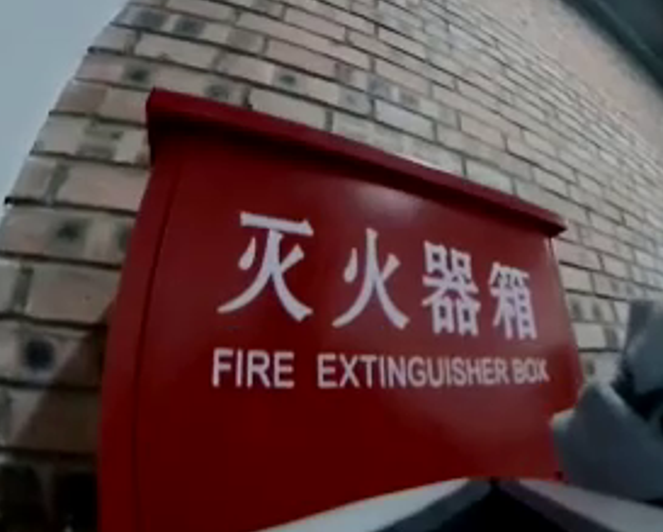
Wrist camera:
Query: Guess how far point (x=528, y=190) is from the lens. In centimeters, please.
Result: 64.6 centimeters
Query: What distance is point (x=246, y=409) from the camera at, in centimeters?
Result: 17.8 centimeters
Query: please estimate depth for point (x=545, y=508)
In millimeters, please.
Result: 69 millimeters
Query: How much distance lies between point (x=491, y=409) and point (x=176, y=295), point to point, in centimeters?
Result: 19.7 centimeters
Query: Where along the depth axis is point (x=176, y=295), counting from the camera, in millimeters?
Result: 192 millimeters
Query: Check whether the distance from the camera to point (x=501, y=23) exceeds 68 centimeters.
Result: yes
